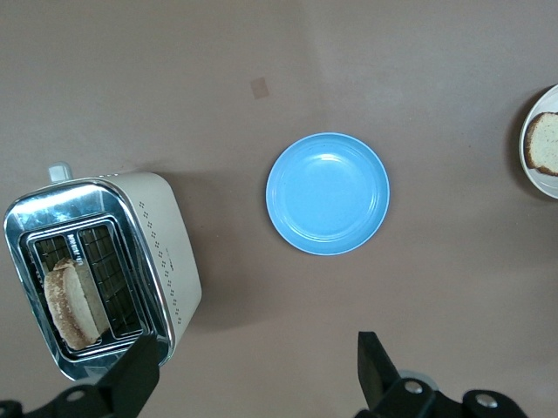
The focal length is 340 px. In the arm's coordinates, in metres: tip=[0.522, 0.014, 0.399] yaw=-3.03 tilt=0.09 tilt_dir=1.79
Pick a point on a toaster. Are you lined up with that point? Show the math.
Toaster: at (113, 222)
Where the gripper would land: (273, 208)
Gap right in the image ~ -0.178 m
Gap up in the image ~ 0.016 m (measured parallel to the ground, though from here the point appears below the landing spot)
Image right, in the arm's axes = (cos(yaw), sin(yaw)) = (cos(-3.03), sin(-3.03)) = (-0.994, -0.111)
Image up, in the arm's axes = (-sin(yaw), cos(yaw)) = (0.111, -0.994)
Move = gap right * image right + gap up * image up = -0.178 * (-0.994, -0.111) + 0.016 * (0.111, -0.994) = (0.179, 0.004) m
New position = tip + move = (0.522, 0.014) + (0.179, 0.004) = (0.701, 0.018) m
Length of the move = sqrt(0.179**2 + 0.004**2) = 0.179 m
Lined up (within 0.02 m)? 0.179 >= 0.02, so no
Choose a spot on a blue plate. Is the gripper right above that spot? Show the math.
Blue plate: at (328, 185)
Where the gripper would land: (273, 208)
Gap right in the image ~ 0.092 m
Gap up in the image ~ 0.036 m
Image right, in the arm's axes = (cos(yaw), sin(yaw)) = (cos(-3.03), sin(-3.03)) = (-0.994, -0.111)
Image up, in the arm's axes = (-sin(yaw), cos(yaw)) = (0.111, -0.994)
Move = gap right * image right + gap up * image up = 0.092 * (-0.994, -0.111) + 0.036 * (0.111, -0.994) = (-0.087, -0.046) m
New position = tip + move = (0.522, 0.014) + (-0.087, -0.046) = (0.435, -0.032) m
Length of the move = sqrt((-0.087)**2 + (-0.046)**2) = 0.098 m
Lined up (within 0.02 m)? 0.098 >= 0.02, so no
